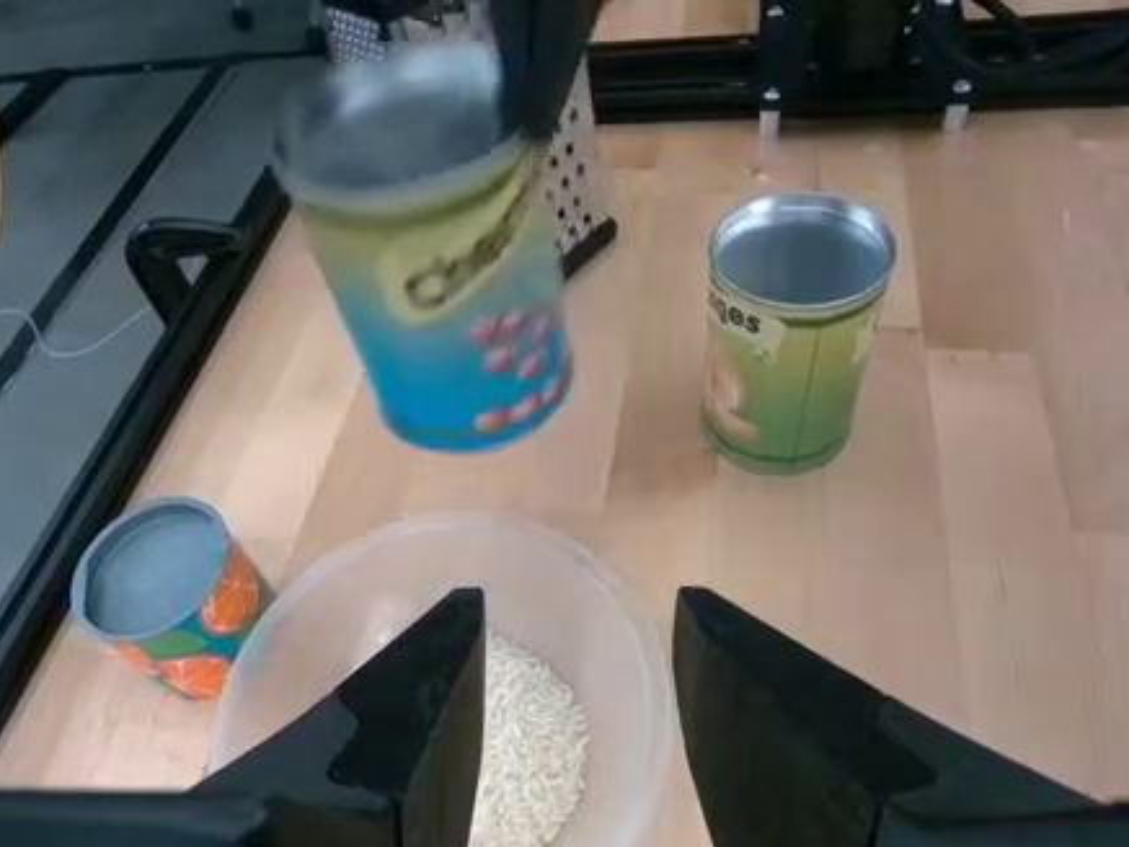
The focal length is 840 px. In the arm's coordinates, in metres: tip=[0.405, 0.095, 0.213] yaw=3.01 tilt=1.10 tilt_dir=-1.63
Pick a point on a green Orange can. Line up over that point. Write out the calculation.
Green Orange can: at (171, 595)
Spot straight below the gripper: below the image
Error right in the image ≈ -0.162 m
Error up in the image ≈ 0.124 m
Image right, in the arm's axes = (cos(yaw), sin(yaw)) = (cos(3.01), sin(3.01)) = (-0.991, 0.131)
Image up, in the arm's axes = (-sin(yaw), cos(yaw)) = (-0.131, -0.991)
Move = error right × image right + error up × image up = -0.162 × (-0.991, 0.131) + 0.124 × (-0.131, -0.991) = (0.144, -0.144) m
Goal = tip + move = (0.405, 0.095) + (0.144, -0.144) = (0.549, -0.049) m
Distance to move = √(0.144² + (-0.144)²) = 0.204 m
Lined up before the move (within 0.02 m)? 0.204 ≥ 0.02, so no
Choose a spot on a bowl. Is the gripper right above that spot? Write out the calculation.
Bowl: at (556, 602)
Spot straight below the gripper: below the image
Error right in the image ≈ -0.016 m
Error up in the image ≈ 0.123 m
Image right, in the arm's axes = (cos(yaw), sin(yaw)) = (cos(3.01), sin(3.01)) = (-0.991, 0.131)
Image up, in the arm's axes = (-sin(yaw), cos(yaw)) = (-0.131, -0.991)
Move = error right × image right + error up × image up = -0.016 × (-0.991, 0.131) + 0.123 × (-0.131, -0.991) = (0.000, -0.124) m
Goal = tip + move = (0.405, 0.095) + (0.000, -0.124) = (0.405, -0.029) m
Distance to move = √(0.000² + (-0.124)²) = 0.124 m
Lined up (within 0.02 m)? 0.124 ≥ 0.02, so no
